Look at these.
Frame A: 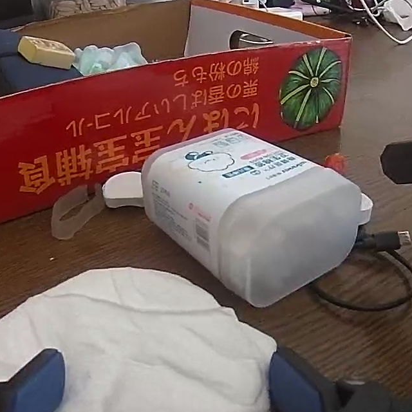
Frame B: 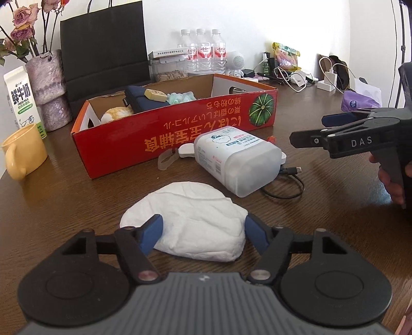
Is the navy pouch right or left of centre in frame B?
left
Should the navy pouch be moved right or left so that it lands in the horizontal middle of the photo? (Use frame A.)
right
